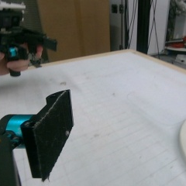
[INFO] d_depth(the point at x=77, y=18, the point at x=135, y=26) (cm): 35
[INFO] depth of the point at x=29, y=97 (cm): 43
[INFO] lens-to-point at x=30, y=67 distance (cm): 61
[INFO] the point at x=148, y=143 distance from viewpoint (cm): 26
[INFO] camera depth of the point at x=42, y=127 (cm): 7
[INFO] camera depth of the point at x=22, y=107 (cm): 39
